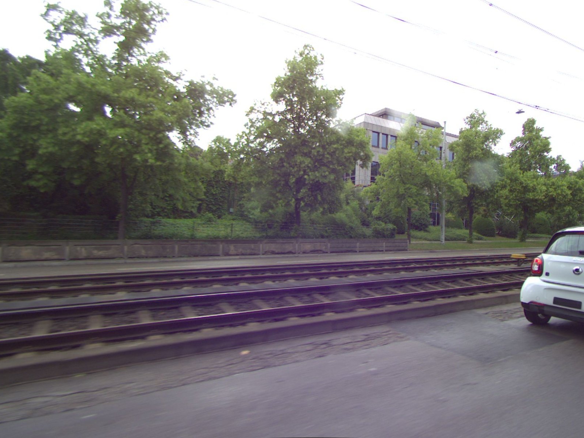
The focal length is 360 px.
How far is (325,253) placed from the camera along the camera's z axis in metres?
20.0

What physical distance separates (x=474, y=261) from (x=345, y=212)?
17.8m

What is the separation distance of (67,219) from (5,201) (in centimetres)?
449

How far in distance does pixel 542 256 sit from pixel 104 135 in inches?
593

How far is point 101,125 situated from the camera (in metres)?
14.6

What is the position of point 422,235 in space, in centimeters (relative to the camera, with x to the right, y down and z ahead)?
(1243, 147, 3343)

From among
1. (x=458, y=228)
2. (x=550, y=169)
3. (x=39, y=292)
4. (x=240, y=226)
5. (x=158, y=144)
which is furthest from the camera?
(x=458, y=228)

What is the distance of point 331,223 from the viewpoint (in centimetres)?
2860

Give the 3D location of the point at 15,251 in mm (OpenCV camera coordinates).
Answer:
(-10730, 1232, 14733)

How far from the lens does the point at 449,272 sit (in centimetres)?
953

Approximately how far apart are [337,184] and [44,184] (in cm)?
1657

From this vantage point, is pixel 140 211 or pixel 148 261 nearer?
pixel 148 261

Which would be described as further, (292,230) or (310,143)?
(292,230)

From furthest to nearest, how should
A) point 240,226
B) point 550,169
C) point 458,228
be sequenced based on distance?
point 458,228 → point 550,169 → point 240,226

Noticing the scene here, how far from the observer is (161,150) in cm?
1568

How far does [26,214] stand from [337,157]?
18.7 meters

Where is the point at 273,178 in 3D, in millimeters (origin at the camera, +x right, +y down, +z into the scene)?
(-1105, -2399, 22277)

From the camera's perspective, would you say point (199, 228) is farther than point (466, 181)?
No

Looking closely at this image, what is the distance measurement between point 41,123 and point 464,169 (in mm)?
27604

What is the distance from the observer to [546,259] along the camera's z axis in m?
4.24

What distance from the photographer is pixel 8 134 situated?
1605 centimetres

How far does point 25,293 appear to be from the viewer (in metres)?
7.09

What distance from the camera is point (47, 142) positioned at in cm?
1594
